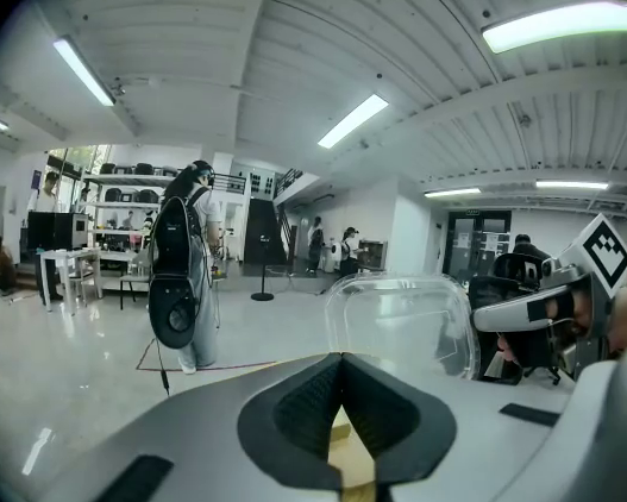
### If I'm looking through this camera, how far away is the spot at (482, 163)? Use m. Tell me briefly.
About 2.15 m.

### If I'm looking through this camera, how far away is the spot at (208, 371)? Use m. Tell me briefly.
About 1.19 m.

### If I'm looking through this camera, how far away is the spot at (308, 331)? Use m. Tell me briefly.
About 2.10 m.

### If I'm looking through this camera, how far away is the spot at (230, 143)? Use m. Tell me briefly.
About 3.07 m.

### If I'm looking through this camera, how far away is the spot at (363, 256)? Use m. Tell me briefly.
About 4.16 m.

